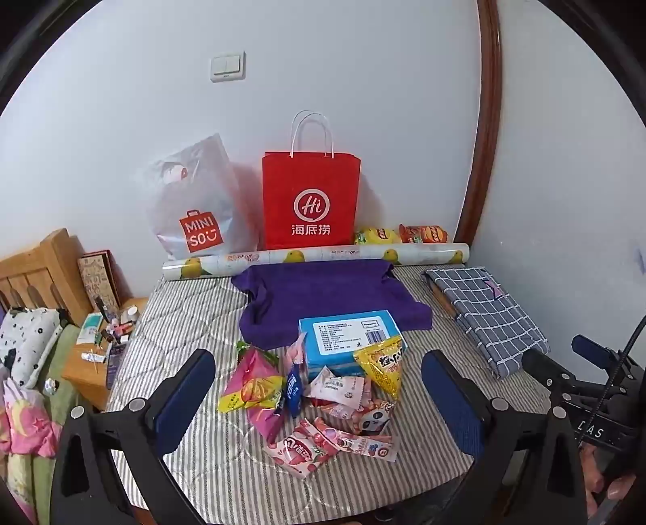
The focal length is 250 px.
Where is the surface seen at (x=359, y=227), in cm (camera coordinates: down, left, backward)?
(-15.9, -12.4, -72.2)

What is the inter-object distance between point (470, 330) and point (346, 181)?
434 mm

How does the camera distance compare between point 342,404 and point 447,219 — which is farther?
point 447,219

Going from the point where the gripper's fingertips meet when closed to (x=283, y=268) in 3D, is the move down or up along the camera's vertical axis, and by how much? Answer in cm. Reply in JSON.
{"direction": "up", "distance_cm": 6.4}

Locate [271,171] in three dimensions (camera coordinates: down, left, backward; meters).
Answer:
(-0.243, 0.104, -0.505)

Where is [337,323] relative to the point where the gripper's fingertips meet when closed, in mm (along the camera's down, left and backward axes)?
(32, -30, -259)

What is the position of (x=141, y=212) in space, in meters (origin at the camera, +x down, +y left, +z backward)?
(-0.207, 0.533, -0.589)

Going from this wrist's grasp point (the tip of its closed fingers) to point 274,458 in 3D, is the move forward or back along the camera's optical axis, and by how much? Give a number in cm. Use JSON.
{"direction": "forward", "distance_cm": 11.4}

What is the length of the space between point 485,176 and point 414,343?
653 mm

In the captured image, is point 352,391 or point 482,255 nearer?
point 352,391

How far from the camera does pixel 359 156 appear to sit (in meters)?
0.627

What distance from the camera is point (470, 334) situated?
0.439 m

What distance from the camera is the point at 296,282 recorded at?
568 mm

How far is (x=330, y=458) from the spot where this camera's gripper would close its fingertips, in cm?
23.3

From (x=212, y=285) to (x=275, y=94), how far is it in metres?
0.506

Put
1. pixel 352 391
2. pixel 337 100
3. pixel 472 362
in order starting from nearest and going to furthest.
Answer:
pixel 352 391
pixel 472 362
pixel 337 100

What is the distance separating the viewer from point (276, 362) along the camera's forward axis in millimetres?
384

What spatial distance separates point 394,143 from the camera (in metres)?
0.617

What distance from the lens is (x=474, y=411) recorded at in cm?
6.2

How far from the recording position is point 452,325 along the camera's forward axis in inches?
18.73

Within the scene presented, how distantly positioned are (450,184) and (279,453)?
87.5 cm

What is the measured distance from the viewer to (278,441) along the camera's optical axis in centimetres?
27.7

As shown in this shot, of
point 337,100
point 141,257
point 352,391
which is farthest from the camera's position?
point 141,257

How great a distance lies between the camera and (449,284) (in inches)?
21.28

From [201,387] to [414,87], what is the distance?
0.803 metres

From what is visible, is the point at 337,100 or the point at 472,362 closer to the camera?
the point at 472,362

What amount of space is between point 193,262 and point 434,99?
818 mm
